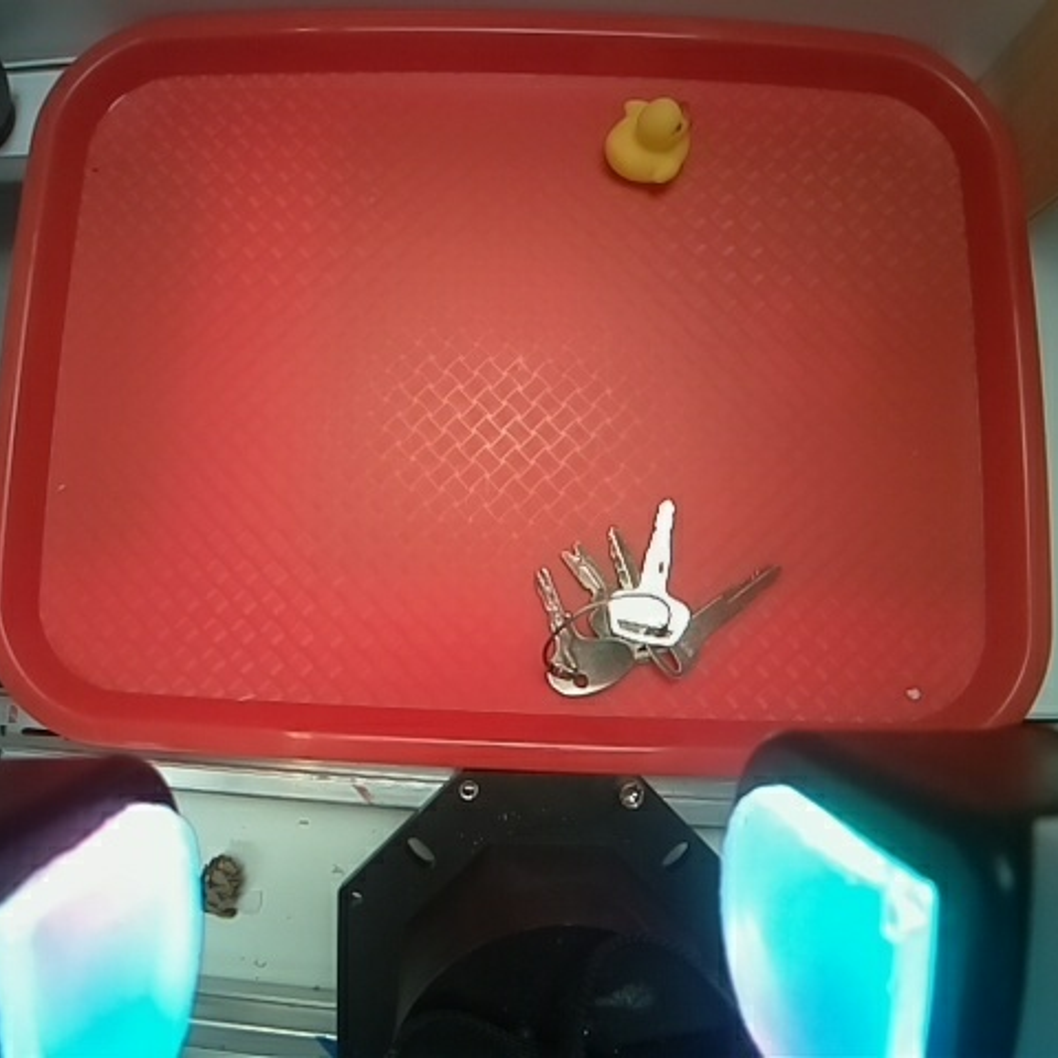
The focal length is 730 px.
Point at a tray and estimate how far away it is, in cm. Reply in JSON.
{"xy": [316, 395], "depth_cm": 29.9}
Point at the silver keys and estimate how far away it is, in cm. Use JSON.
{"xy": [631, 609], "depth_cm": 28.7}
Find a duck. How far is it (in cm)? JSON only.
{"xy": [649, 144], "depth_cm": 29.5}
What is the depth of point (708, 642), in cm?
28.6
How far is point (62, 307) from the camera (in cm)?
30.7
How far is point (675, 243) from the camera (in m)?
0.30
